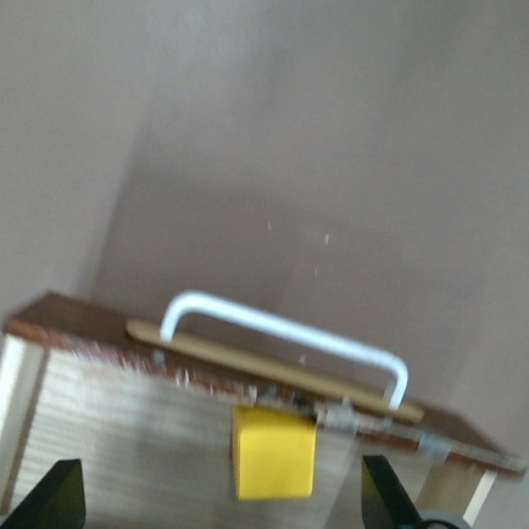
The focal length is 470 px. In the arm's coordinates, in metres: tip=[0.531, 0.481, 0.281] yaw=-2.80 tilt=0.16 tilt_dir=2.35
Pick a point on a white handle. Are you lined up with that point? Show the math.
White handle: pixel (191, 301)
Going straight down, the gripper lands at: (219, 280)
Error right in the image ≈ -0.016 m
Error up in the image ≈ 0.023 m, after correcting for the viewing angle (in raw pixels, the point is below the landing spot)
Image right, in the arm's axes = (cos(yaw), sin(yaw)) = (cos(-2.80), sin(-2.80)) = (-0.942, -0.335)
Image up, in the arm's axes = (-sin(yaw), cos(yaw)) = (0.335, -0.942)
Move = error right · image right + error up · image up = -0.016 · (-0.942, -0.335) + 0.023 · (0.335, -0.942) = (0.023, -0.016) m
Target = tip + move = (0.531, 0.481) + (0.023, -0.016) = (0.554, 0.465) m
Distance to move = √(0.023² + (-0.016)²) = 0.028 m
Lined up (within 0.02 m)? 0.028 ≥ 0.02, so no
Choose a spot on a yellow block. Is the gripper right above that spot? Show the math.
Yellow block: pixel (272, 441)
Going straight down, the gripper lands at: (219, 280)
Error right in the image ≈ 0.029 m
Error up in the image ≈ -0.064 m
Image right, in the arm's axes = (cos(yaw), sin(yaw)) = (cos(-2.80), sin(-2.80)) = (-0.942, -0.335)
Image up, in the arm's axes = (-sin(yaw), cos(yaw)) = (0.335, -0.942)
Move = error right · image right + error up · image up = 0.029 · (-0.942, -0.335) + (-0.064) · (0.335, -0.942) = (-0.049, 0.051) m
Target = tip + move = (0.531, 0.481) + (-0.049, 0.051) = (0.482, 0.532) m
Distance to move = √((-0.049)² + 0.051²) = 0.071 m
Lined up (within 0.02 m)? 0.071 ≥ 0.02, so no
